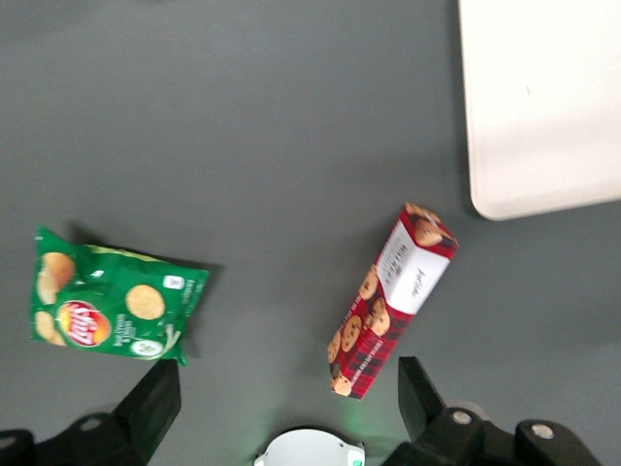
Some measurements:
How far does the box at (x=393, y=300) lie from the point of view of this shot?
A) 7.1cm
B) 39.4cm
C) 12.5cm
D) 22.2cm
B
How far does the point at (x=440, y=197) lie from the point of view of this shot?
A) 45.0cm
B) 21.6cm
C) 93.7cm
A
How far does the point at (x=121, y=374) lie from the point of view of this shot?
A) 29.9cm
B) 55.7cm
B
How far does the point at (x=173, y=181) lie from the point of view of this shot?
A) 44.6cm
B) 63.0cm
A
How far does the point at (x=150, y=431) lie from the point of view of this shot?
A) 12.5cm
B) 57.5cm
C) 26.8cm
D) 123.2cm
A
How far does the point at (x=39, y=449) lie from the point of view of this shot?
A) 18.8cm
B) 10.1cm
B
